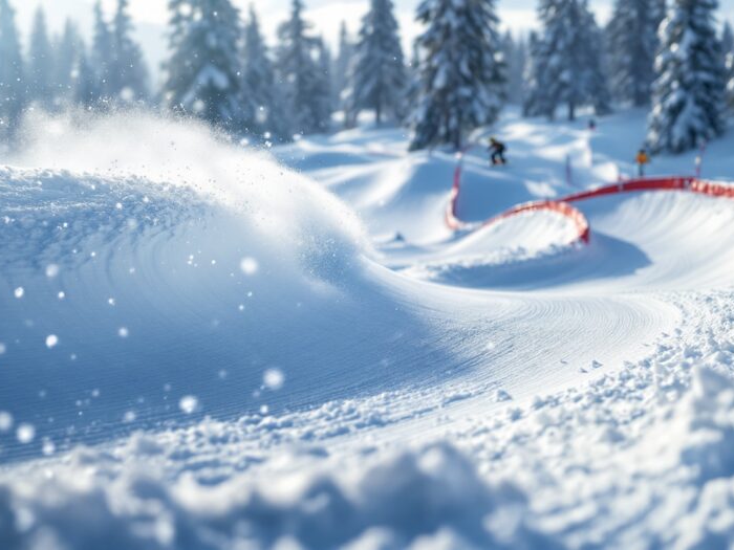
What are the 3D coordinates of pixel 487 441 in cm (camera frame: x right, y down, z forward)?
(78, 109, 389)

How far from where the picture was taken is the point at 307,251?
7.77 meters

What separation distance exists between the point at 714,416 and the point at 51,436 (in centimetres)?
418

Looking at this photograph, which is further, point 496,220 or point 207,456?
point 496,220

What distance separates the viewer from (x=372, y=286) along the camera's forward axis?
7.81 meters

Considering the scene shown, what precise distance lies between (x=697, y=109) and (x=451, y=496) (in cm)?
3320

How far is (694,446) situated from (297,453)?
2206mm

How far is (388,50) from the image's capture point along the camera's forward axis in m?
51.9

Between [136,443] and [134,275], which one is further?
[134,275]

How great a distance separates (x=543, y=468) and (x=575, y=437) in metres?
0.51

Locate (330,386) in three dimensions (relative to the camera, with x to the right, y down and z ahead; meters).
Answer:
(-0.31, 0.97, 5.24)

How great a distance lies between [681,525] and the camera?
2.66 meters

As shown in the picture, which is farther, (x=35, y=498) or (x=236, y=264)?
(x=236, y=264)

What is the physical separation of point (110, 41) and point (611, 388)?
2671 inches

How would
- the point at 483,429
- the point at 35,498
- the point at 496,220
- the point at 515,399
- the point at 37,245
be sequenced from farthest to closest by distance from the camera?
the point at 496,220 > the point at 37,245 > the point at 515,399 > the point at 483,429 > the point at 35,498

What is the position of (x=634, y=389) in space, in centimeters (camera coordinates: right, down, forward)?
(202, 86, 449)

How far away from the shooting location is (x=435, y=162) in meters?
29.1

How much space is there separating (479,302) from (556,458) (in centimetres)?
479

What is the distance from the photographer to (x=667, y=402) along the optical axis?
3958 millimetres

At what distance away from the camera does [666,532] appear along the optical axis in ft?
8.64

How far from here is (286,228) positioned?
8.06 meters

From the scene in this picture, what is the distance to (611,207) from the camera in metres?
17.2

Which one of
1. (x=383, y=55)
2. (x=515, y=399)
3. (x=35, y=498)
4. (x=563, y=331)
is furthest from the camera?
(x=383, y=55)
